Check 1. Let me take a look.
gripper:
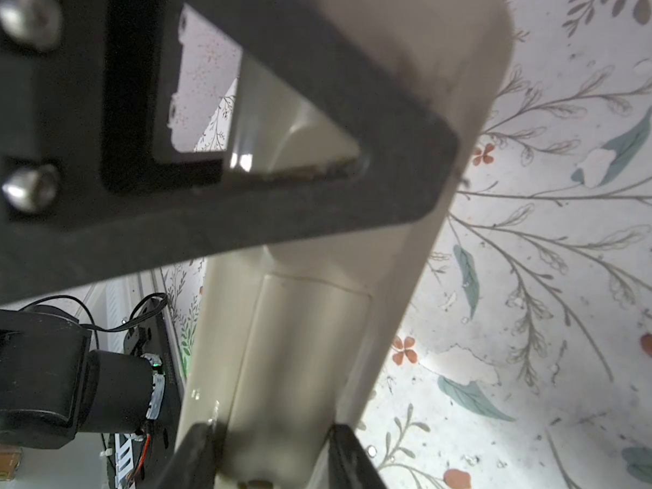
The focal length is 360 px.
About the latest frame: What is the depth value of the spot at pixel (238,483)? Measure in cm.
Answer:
9.3 cm
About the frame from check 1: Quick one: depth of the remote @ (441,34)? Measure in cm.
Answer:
6.4 cm
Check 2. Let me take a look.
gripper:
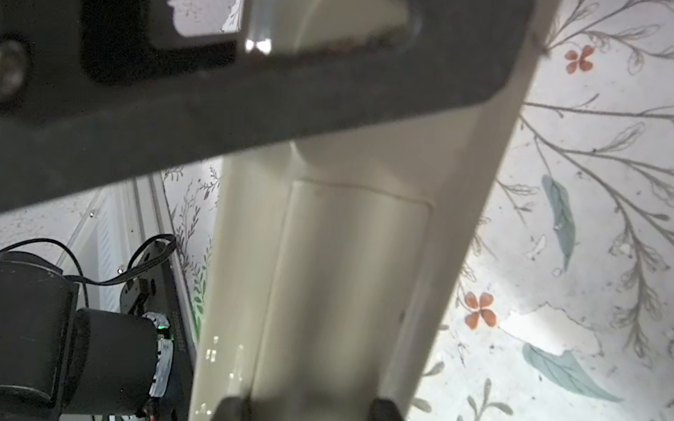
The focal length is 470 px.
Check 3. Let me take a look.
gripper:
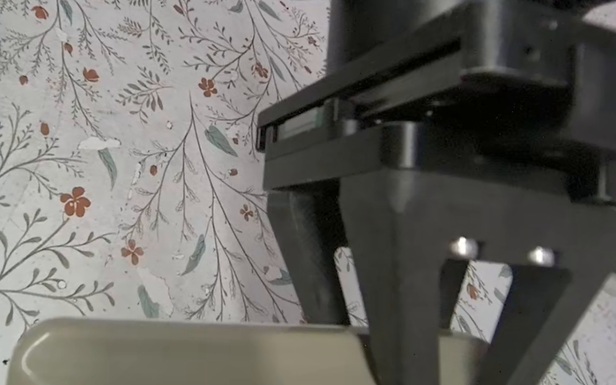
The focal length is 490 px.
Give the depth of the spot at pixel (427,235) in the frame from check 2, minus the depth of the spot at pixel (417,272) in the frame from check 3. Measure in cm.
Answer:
-2.9 cm
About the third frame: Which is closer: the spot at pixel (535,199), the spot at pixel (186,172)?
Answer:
The spot at pixel (535,199)
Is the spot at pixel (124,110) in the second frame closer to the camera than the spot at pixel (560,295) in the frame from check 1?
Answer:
Yep
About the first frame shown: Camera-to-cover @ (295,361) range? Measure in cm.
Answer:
8.2 cm
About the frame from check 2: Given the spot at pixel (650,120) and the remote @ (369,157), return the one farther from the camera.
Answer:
The spot at pixel (650,120)
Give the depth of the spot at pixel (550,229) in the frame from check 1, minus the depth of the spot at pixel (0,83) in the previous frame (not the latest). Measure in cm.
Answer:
12.4 cm
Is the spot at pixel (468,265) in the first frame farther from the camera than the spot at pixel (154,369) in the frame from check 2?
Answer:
Nope
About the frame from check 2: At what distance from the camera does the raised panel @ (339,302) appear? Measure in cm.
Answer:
8.5 cm
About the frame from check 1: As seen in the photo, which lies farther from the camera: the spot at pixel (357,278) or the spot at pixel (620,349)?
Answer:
The spot at pixel (620,349)
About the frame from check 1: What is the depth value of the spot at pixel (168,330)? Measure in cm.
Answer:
35.7 cm
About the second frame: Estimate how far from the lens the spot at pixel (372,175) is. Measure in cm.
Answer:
7.5 cm
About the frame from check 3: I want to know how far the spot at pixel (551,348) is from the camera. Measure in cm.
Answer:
13.3 cm
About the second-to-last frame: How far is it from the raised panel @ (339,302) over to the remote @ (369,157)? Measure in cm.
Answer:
2.6 cm
